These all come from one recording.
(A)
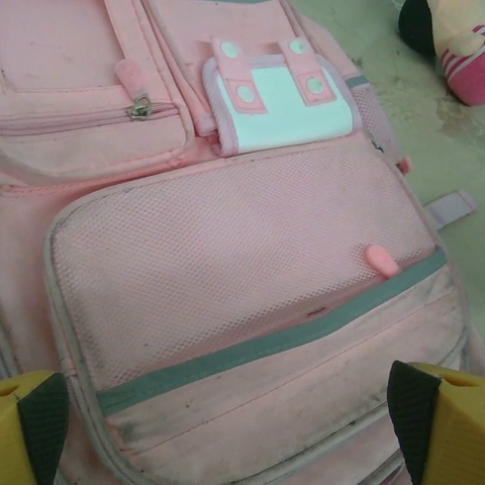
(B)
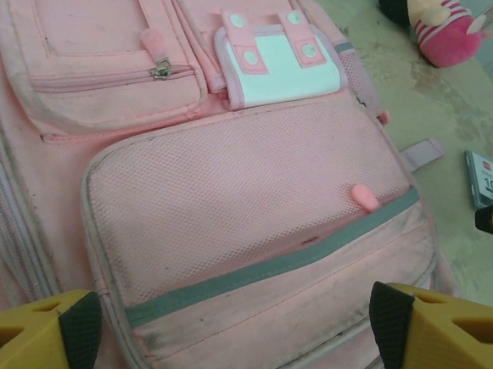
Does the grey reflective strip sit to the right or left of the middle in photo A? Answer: left
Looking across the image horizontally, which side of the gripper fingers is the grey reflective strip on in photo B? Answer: left
